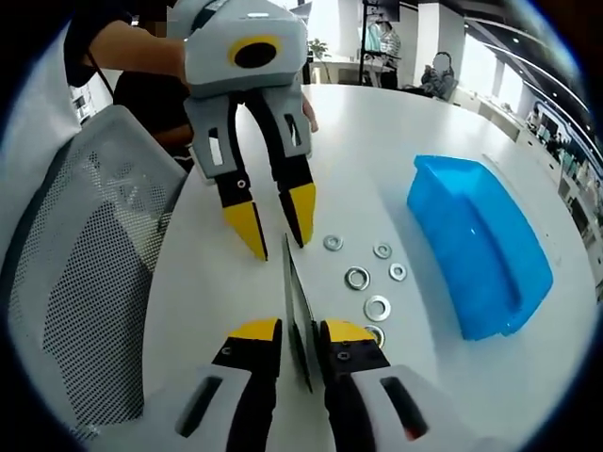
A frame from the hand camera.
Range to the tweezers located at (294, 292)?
Roughly 13.6 centimeters from the viewpoint.
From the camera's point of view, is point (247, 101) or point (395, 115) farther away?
Point (395, 115) is more distant.
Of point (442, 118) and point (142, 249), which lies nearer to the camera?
Point (142, 249) is the nearer one.
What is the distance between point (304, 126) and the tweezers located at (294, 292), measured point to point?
Best guess: 12.0 centimeters.
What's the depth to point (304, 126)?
Point (304, 126) sits about 13.2 centimeters away.
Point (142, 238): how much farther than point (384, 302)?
Approximately 4.2 centimeters.
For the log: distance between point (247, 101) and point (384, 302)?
Just about 17.6 centimeters.
